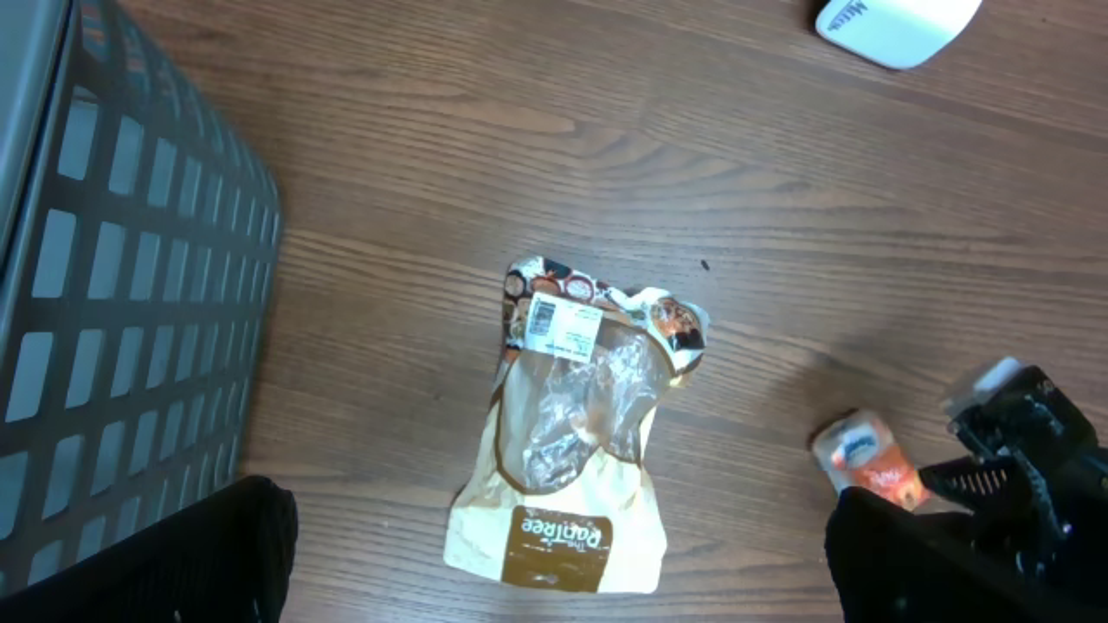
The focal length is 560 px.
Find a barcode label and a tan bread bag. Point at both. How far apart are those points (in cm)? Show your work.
Barcode label: pixel (558, 324), depth: about 37.8 cm
Tan bread bag: pixel (572, 431), depth: about 37.3 cm
Offset in the image plane: about 7.2 cm
Depth offset = 37.8 - 37.3 = 0.5 cm
Distance = sqrt(offset in the image plane^2 + depth offset^2) = sqrt(7.2^2 + 0.5^2) = 7.2 cm
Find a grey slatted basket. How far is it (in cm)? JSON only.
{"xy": [104, 296], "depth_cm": 19.3}
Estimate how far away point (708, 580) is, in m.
0.417
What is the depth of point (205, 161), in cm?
24.9
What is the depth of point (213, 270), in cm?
28.1
